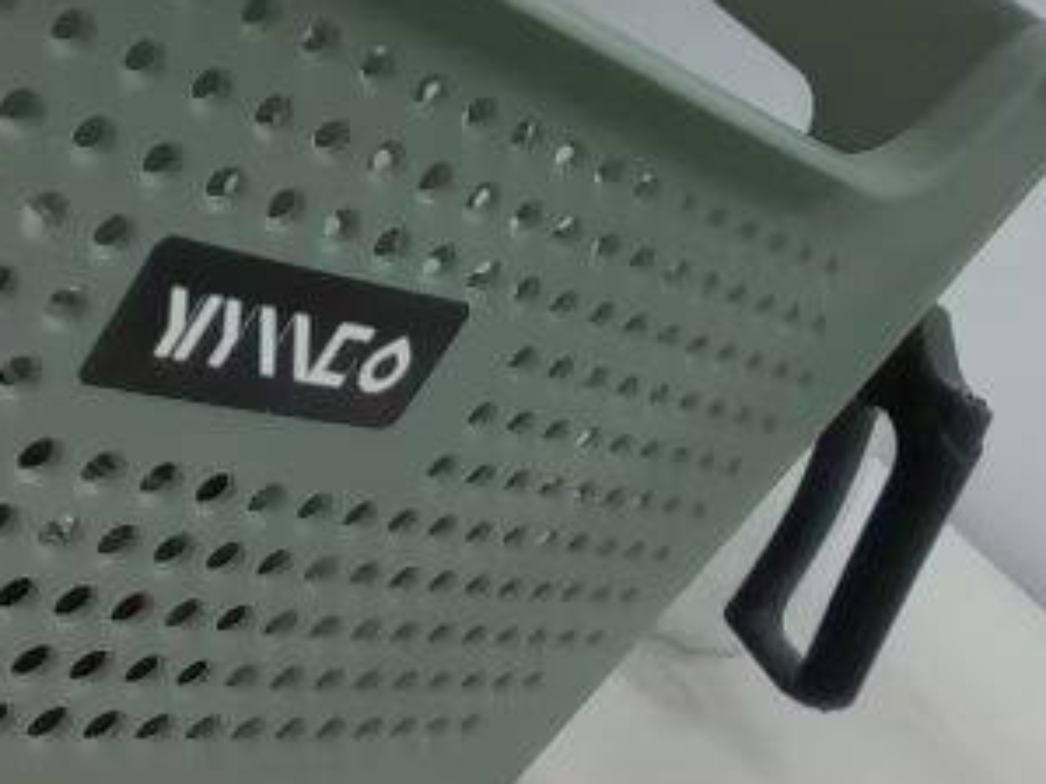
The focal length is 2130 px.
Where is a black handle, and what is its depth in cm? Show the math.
Position in the image: (939, 421)
Opposite edges: (776, 681), (954, 336)
Size in pixels = sqrt((954 - 776)^2 + (681 - 336)^2) = 388 px
Actual size: about 10.1 cm
Depth = focal length * actual size / size in pixels = 2130 * 10.1 / 388 = 55.4 cm
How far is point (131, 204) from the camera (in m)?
0.237
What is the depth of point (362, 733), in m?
0.344
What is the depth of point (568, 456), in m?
0.328
